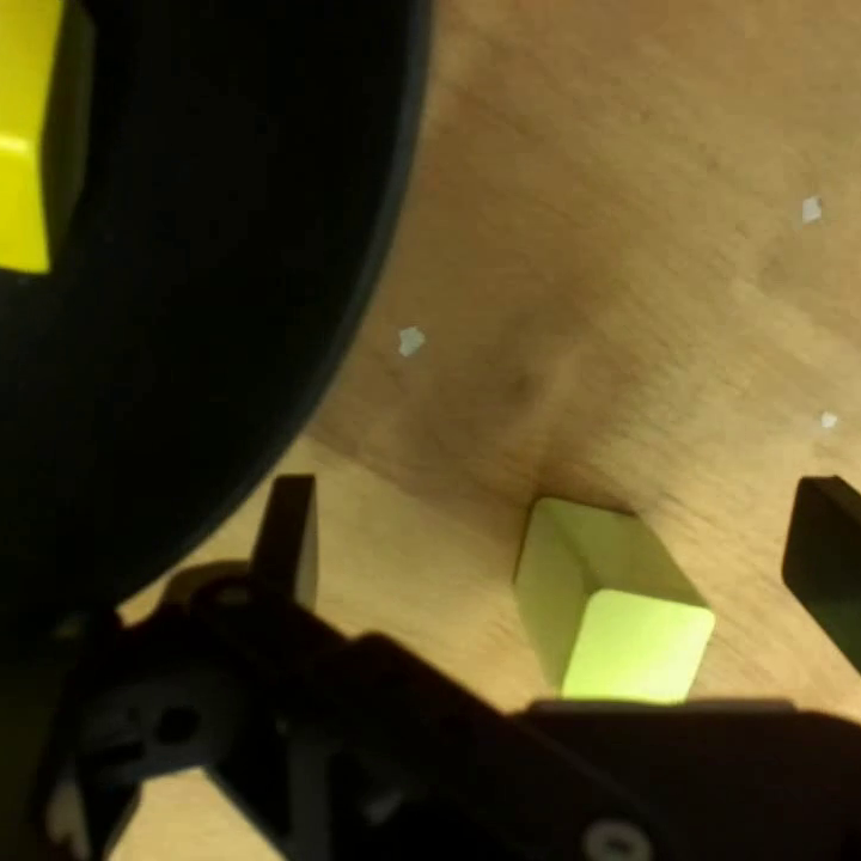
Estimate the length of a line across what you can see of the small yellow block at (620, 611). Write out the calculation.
Real size ≈ 4.4 cm
Edges: (515, 588), (712, 631)
Size in the image = √((712 - 515)² + (631 - 588)²) = 202 px
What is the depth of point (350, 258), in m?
0.095
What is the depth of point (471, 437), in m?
0.184
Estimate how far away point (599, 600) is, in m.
0.166
